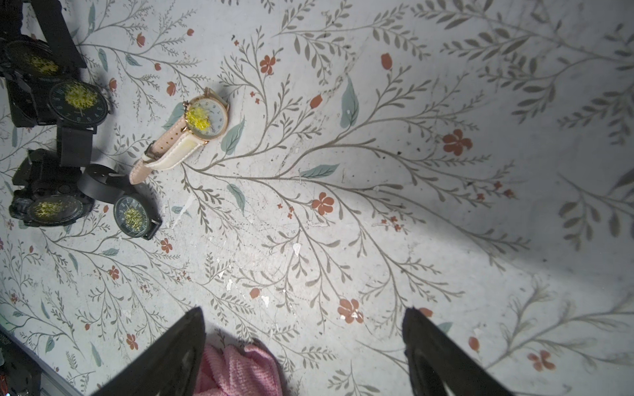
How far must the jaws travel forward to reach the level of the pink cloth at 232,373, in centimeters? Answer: 4 cm
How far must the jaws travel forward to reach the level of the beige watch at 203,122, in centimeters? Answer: 11 cm
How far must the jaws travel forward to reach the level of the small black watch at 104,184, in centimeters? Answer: 12 cm
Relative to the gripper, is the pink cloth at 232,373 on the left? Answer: yes
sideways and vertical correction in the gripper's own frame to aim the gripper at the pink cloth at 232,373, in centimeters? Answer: left by 6 cm, down by 11 cm
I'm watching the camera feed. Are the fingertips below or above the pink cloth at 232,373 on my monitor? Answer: above
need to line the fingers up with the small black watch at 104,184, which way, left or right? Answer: left
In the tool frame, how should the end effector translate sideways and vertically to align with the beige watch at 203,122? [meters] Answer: left by 0.08 m, up by 0.06 m
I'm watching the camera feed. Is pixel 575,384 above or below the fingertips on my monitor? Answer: below
